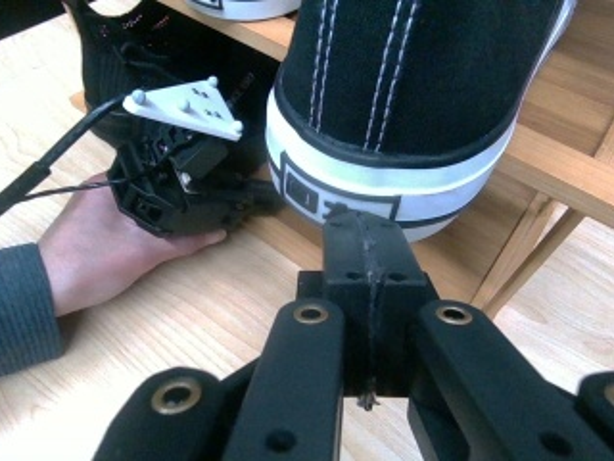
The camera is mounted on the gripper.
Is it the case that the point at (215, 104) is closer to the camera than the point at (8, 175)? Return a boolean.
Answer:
True
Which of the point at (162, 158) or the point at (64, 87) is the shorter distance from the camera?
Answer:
The point at (162, 158).
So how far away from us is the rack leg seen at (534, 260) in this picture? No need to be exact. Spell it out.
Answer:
Twenty-three centimetres.
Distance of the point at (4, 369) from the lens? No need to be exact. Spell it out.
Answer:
Twenty-seven centimetres.
